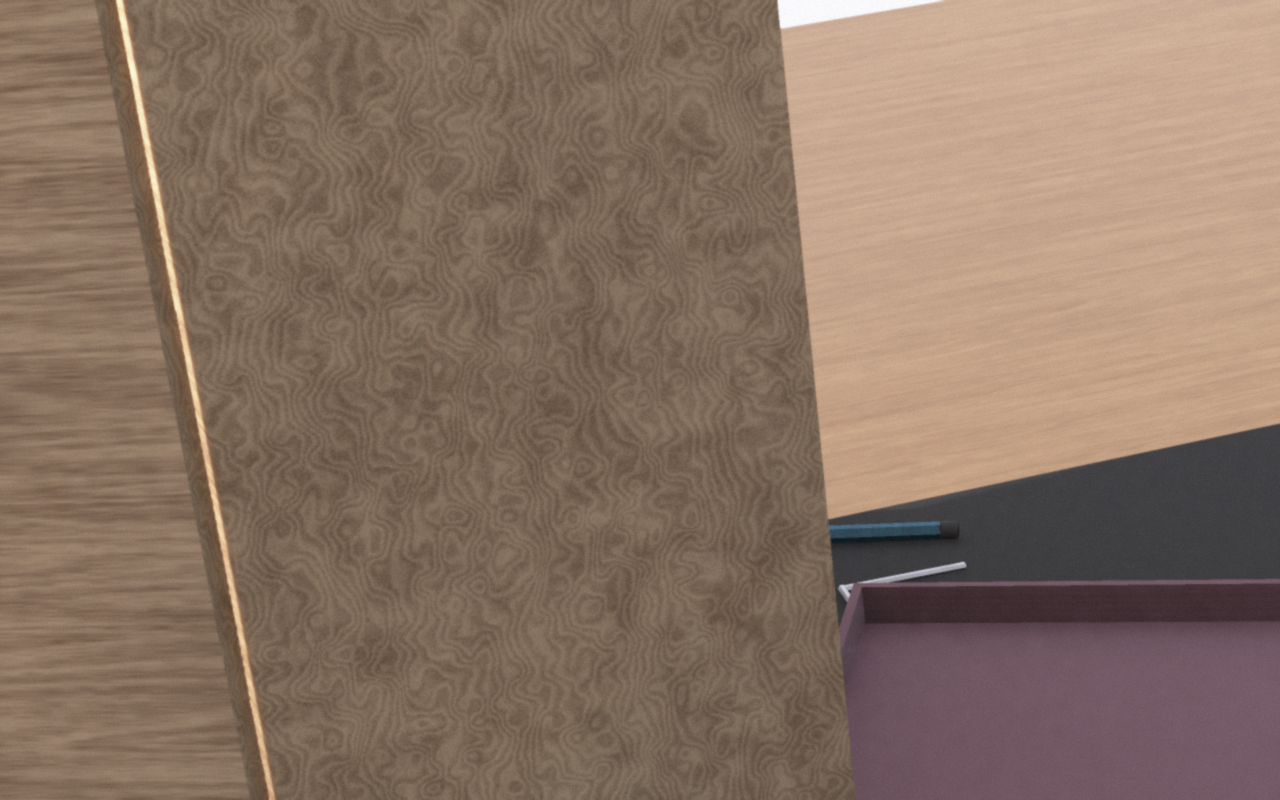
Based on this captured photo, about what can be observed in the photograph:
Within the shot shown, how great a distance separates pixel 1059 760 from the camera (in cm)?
103.1

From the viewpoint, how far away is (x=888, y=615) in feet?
3.824

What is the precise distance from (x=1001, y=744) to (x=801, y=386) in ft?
1.021

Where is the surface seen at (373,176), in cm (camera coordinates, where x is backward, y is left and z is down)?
(-72.3, 7.7, -6.5)

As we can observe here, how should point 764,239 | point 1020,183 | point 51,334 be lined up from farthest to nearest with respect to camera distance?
point 1020,183 → point 764,239 → point 51,334

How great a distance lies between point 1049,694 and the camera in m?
1.085

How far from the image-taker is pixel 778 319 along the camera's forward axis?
2.576 ft

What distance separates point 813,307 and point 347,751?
3.137m

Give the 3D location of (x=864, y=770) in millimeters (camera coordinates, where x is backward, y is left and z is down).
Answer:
(-1042, -94, 155)

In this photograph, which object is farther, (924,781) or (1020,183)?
(1020,183)

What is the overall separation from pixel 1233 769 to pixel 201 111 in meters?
0.529

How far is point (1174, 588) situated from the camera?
1129 mm

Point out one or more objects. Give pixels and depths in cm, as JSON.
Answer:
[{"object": "hex key", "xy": [907, 577], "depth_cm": 121.3}]

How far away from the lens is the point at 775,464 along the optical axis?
80.0 centimetres

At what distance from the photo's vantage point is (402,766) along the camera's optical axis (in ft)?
2.571

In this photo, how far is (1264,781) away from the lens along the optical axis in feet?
3.271

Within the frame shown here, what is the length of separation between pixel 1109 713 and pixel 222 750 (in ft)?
1.466

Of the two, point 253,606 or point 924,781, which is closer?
point 253,606
